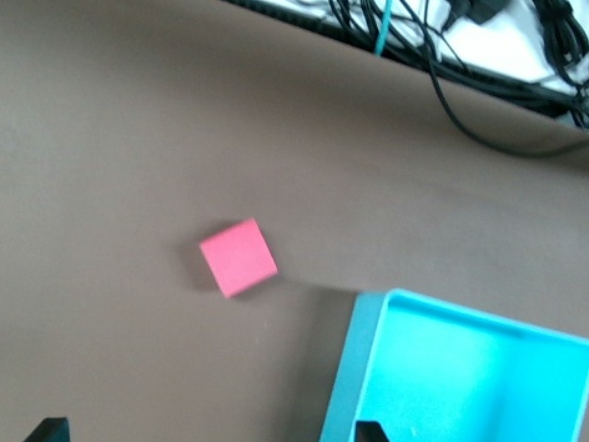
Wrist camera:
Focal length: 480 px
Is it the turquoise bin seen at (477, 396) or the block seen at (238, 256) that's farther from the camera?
The turquoise bin, I'd say.
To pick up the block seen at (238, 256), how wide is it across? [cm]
Something like 6.2 cm.
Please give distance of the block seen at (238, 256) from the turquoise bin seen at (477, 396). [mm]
Straight line: 352 mm.
